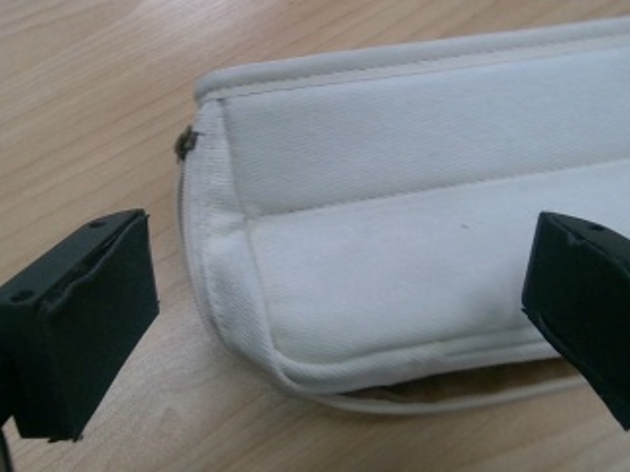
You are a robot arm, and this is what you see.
Query: Find the difference in distance from the camera, pixel (x=191, y=103) versus pixel (x=243, y=413). I need it in m.
Result: 0.036 m
Query: Pixel (x=404, y=384) and pixel (x=603, y=270): which one is nearer to the camera?
Result: pixel (x=603, y=270)
Query: Tell me how far into the scene the case at pixel (x=469, y=219) sits, measured from the camera. I need it in m.
Result: 0.132 m
Query: Now determine: pixel (x=243, y=313) or pixel (x=130, y=433), which is farther from the camera?
Result: pixel (x=130, y=433)
